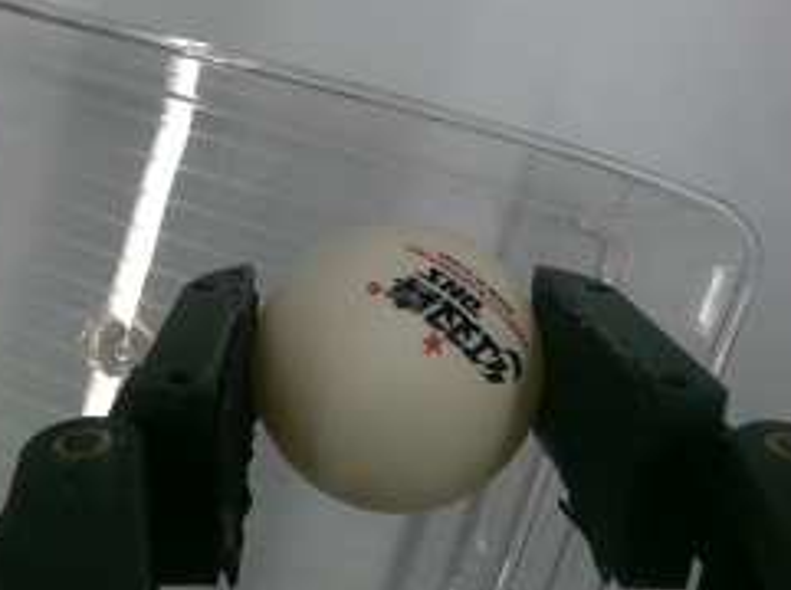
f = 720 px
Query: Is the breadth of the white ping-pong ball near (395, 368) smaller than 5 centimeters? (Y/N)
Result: Y.
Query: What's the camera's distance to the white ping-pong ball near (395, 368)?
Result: Roughly 7.2 centimeters.
